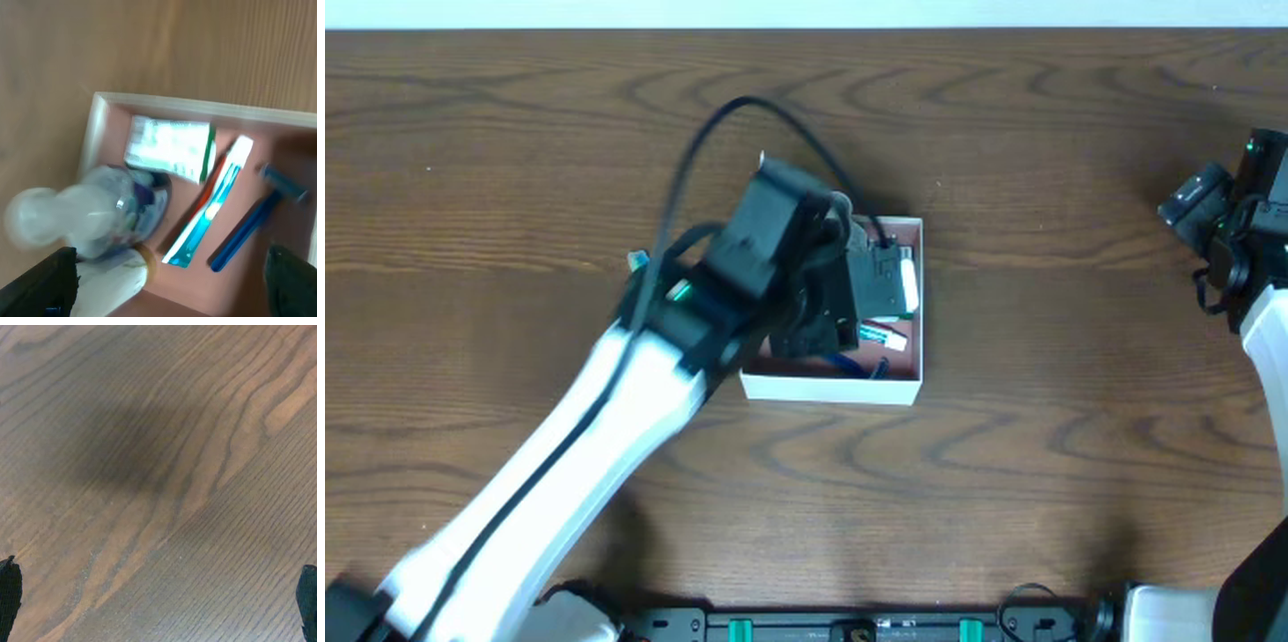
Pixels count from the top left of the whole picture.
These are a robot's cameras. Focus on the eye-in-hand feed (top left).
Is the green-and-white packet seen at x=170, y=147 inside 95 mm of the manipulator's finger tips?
no
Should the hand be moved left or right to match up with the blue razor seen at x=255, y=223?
right
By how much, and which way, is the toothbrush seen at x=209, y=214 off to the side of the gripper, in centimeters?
4.5 cm right
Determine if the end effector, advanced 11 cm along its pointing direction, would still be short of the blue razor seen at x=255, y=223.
yes
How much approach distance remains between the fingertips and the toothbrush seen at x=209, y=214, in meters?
0.163 m
